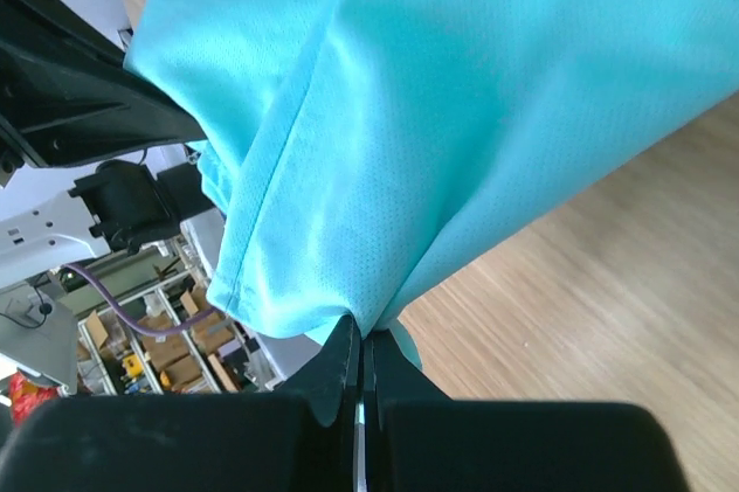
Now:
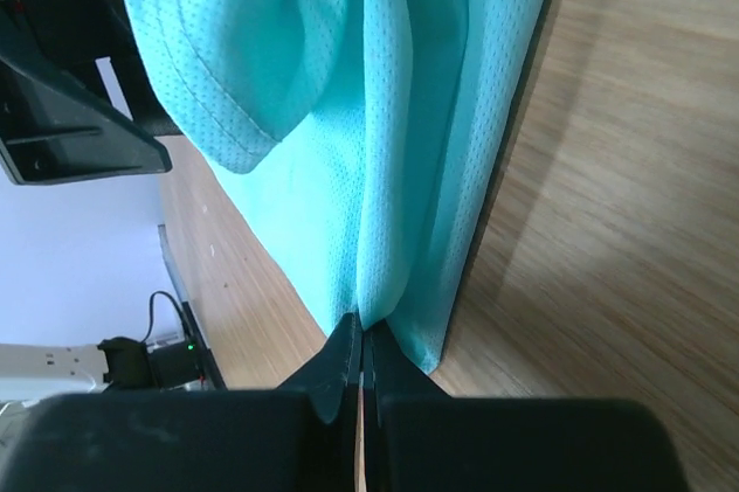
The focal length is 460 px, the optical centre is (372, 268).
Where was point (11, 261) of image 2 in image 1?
out of view
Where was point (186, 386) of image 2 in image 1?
[208, 212]
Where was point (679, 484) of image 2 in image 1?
on the gripper
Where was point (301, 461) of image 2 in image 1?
on the gripper
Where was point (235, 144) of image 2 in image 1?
moved
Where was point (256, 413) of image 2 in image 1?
on the gripper
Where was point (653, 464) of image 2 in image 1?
on the gripper
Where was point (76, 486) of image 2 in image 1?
on the gripper
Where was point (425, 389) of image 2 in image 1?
on the gripper
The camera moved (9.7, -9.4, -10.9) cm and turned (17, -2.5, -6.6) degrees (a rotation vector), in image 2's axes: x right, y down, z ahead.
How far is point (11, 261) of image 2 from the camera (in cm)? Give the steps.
Same point in image 1: out of view, so can't triangulate
Depth by eye ≈ 76.1 cm
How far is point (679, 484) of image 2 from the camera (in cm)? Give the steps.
Same point in image 1: it moves with the camera, so can't triangulate
Depth by eye ≈ 3.1 cm
